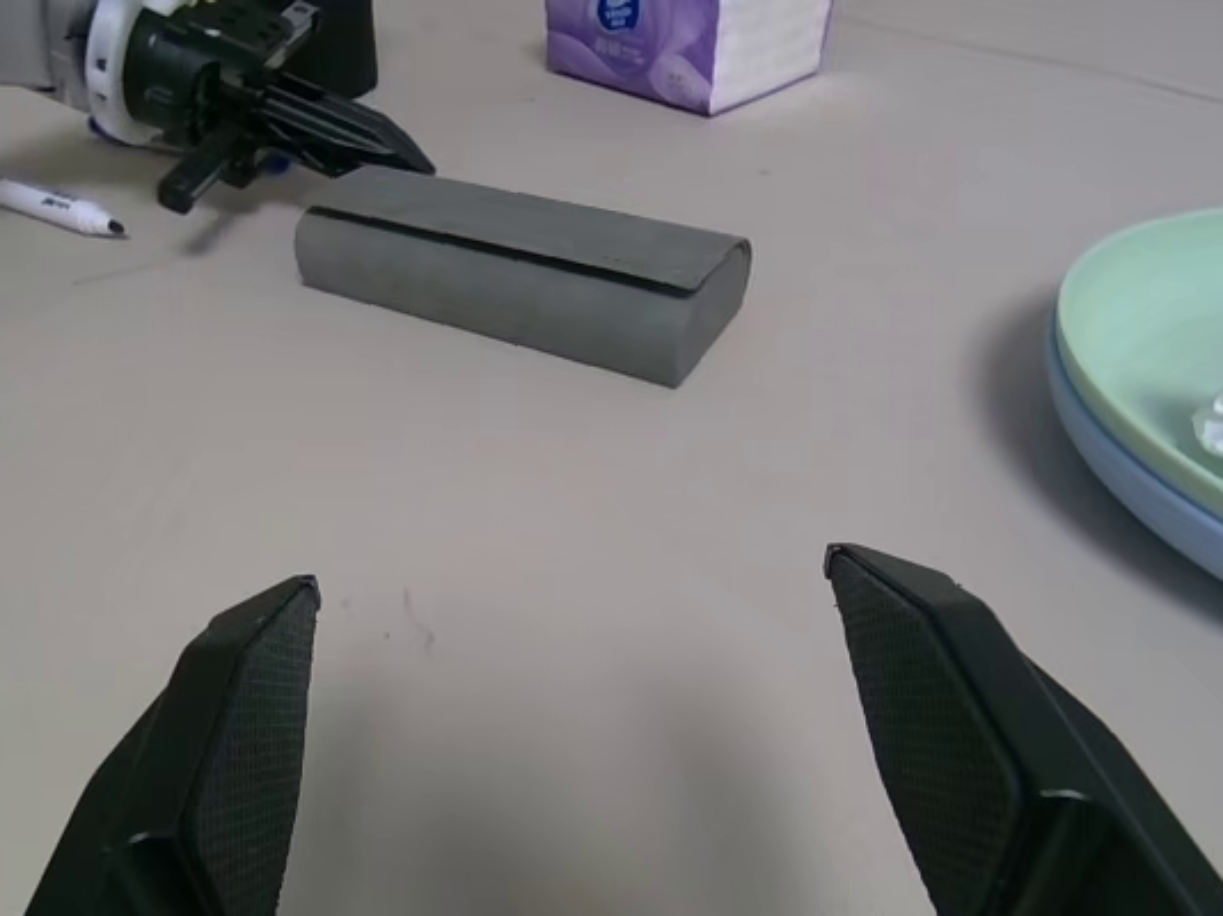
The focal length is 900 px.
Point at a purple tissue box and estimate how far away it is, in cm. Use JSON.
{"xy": [697, 56], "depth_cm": 43.5}
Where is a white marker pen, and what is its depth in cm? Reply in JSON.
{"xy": [56, 207], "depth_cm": 39.2}
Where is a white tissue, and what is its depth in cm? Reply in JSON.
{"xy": [1221, 424], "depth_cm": 22.0}
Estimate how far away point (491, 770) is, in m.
0.195
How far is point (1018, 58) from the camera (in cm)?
49.2
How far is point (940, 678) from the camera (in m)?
0.096
